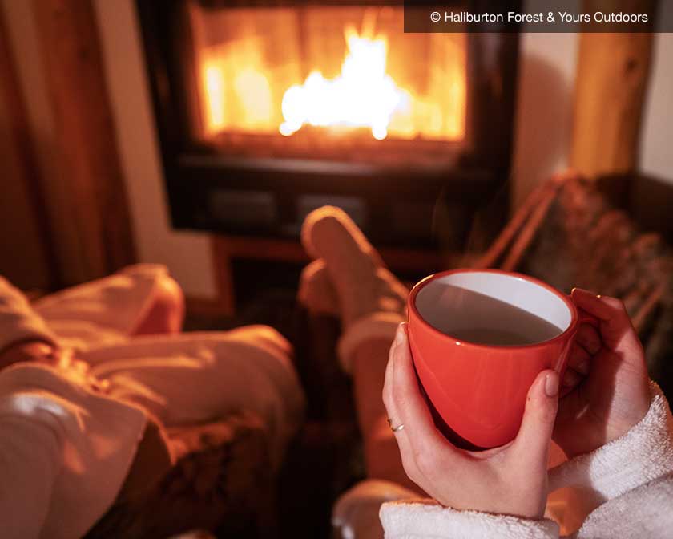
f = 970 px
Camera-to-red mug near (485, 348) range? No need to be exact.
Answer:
52 cm.
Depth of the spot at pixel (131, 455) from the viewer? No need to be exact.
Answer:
71 cm.
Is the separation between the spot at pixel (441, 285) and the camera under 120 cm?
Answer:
Yes.
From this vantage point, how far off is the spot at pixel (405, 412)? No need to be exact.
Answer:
55 cm.
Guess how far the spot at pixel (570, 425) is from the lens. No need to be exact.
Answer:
60 cm.
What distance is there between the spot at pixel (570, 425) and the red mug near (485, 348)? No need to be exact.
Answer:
12 cm.
